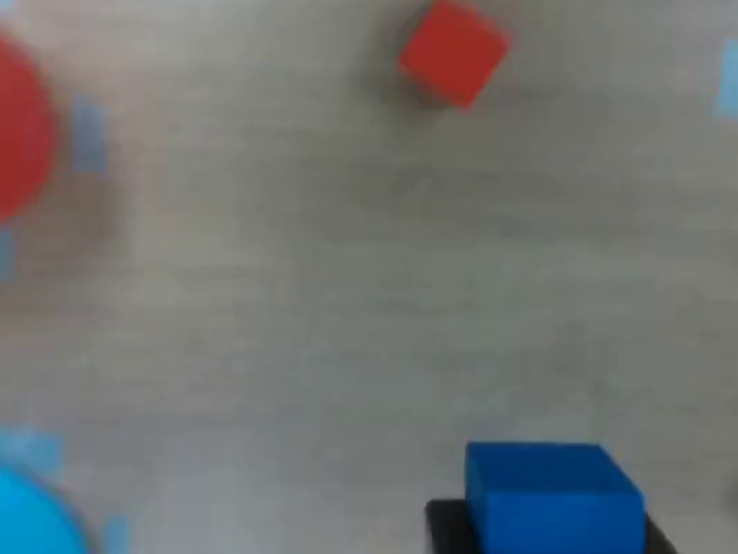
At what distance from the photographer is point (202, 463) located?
0.329 metres

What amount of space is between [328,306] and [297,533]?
9.8 centimetres

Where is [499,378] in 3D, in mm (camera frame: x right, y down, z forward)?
(48, 38, 314)

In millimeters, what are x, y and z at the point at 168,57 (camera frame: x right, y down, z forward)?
(-66, -72, 278)

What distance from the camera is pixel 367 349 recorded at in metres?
0.311

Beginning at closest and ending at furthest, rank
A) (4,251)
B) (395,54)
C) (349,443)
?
(395,54) → (4,251) → (349,443)

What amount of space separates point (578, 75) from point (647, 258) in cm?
6.9

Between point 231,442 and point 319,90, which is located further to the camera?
point 231,442

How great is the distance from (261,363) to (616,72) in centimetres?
16.0

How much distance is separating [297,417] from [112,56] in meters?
0.145

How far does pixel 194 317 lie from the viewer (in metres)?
0.309

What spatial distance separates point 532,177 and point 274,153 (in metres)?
0.088

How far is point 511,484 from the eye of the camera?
0.139m

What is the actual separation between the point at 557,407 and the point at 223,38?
0.178 metres

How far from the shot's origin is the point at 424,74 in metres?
0.252

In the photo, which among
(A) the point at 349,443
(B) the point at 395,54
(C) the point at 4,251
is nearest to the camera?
(B) the point at 395,54

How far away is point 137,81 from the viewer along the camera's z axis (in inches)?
11.07

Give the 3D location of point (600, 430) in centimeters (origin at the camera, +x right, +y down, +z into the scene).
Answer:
(8.6, 5.7, 32.0)

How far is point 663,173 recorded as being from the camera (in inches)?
11.29

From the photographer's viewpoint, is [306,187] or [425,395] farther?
[425,395]

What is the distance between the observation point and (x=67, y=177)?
0.293 meters

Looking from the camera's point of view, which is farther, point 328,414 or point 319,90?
point 328,414

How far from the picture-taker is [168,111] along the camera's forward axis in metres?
0.284
